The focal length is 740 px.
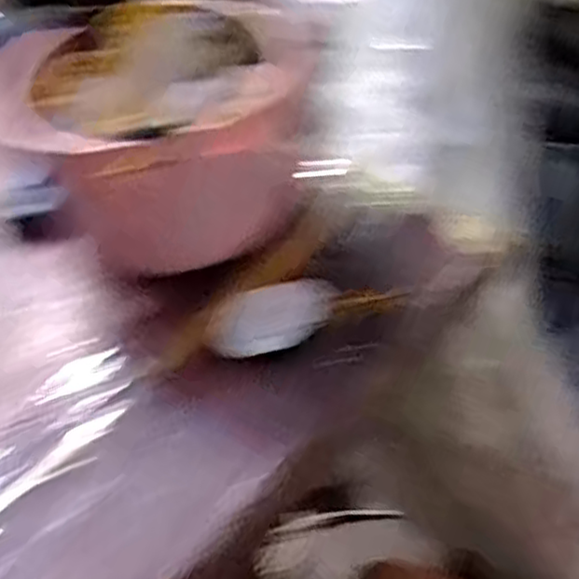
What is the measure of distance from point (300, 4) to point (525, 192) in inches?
34.02

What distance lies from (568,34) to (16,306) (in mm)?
652

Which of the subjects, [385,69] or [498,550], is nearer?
[498,550]

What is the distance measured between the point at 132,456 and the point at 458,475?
0.292 meters

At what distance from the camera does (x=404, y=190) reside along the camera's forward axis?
0.633 m

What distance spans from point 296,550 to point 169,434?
734 mm

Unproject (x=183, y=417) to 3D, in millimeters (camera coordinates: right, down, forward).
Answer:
(-73, 87, 508)

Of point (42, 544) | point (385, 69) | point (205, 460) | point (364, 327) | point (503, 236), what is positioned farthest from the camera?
point (385, 69)

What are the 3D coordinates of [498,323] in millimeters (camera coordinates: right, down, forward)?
(197, 33, 700)

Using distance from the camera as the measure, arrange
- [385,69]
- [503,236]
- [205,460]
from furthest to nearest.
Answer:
[385,69] → [503,236] → [205,460]

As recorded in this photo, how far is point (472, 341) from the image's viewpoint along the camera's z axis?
68.3 centimetres

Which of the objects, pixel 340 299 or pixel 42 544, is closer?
pixel 42 544

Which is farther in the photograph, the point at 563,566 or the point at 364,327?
the point at 563,566

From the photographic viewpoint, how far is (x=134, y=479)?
1.526 ft

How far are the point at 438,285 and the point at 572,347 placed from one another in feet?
0.793

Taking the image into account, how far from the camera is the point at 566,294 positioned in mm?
749

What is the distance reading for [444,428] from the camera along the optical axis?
0.621 metres

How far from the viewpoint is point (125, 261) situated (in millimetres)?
609

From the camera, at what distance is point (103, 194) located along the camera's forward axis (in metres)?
0.554

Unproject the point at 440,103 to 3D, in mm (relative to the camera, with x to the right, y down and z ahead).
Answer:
(143, -176, 704)

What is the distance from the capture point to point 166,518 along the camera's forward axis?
17.67 inches

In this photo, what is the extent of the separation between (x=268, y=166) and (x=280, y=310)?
0.134 meters

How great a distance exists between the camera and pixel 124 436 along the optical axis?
1.588ft
